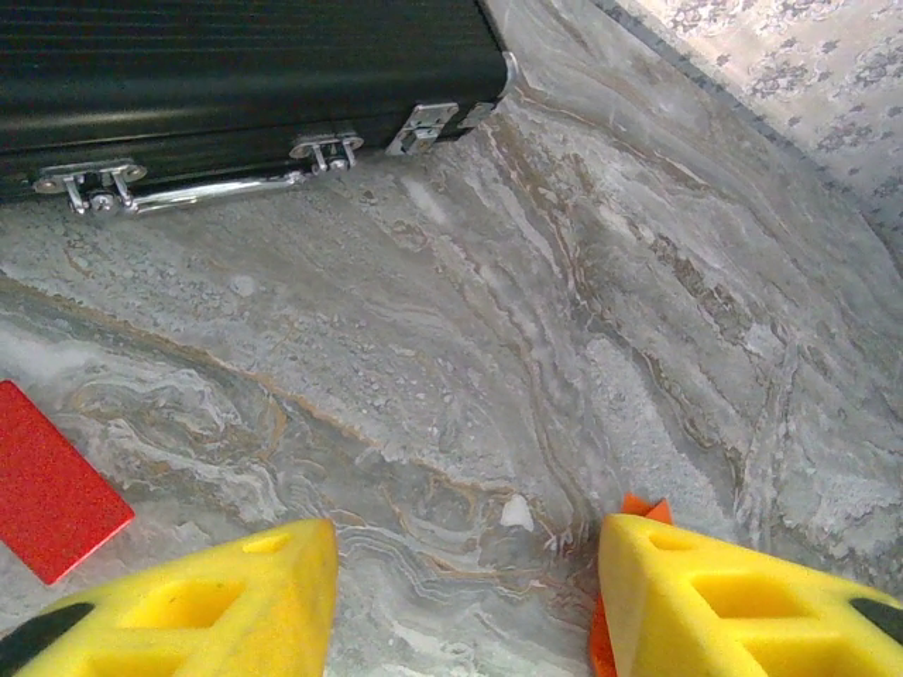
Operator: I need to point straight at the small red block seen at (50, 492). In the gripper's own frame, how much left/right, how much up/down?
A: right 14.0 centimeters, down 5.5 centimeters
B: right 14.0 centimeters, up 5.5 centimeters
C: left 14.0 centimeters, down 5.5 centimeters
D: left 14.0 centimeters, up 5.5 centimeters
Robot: C
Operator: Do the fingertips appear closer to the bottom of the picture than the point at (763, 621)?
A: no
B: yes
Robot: A
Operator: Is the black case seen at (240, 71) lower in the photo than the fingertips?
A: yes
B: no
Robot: B
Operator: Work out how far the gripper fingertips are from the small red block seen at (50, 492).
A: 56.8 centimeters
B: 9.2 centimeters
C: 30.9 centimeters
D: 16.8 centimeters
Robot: D
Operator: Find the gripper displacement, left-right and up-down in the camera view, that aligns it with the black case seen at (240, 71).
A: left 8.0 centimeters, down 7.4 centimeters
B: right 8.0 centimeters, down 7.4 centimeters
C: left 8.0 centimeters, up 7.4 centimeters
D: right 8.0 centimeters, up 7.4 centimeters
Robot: C
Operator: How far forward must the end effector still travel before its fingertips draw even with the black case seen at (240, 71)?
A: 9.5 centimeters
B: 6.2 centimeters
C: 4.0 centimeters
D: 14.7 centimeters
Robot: D
